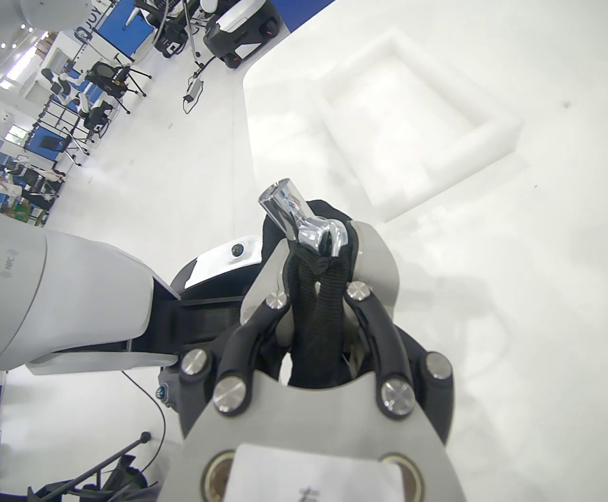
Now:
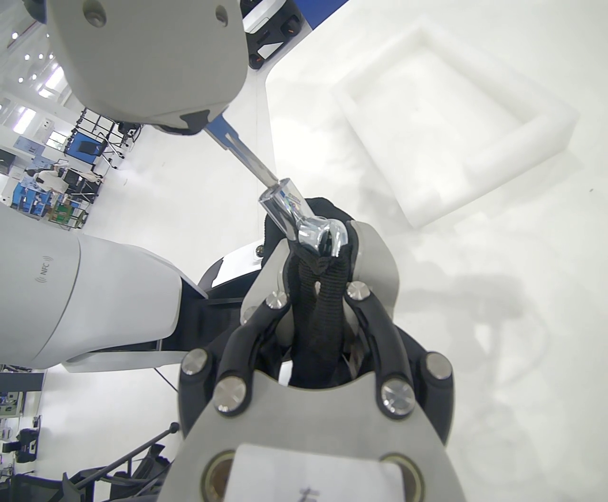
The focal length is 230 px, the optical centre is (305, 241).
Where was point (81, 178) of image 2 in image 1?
[41, 177]
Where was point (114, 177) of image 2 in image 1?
[78, 175]
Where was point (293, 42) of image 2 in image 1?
[271, 44]
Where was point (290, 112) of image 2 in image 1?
[268, 111]
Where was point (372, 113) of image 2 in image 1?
[345, 116]
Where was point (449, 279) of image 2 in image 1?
[414, 267]
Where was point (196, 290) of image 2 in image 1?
[169, 291]
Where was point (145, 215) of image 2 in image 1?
[112, 214]
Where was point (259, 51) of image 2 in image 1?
[236, 50]
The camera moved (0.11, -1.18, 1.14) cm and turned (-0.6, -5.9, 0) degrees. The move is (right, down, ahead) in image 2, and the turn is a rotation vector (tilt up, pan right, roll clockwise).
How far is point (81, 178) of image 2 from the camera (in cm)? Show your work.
Same point in image 1: (41, 177)
Lens distortion: too large to triangulate
Depth ≈ 421.2 cm
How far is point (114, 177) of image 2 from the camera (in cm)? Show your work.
Same point in image 1: (78, 175)
Lens distortion: too large to triangulate
Depth ≈ 407.5 cm
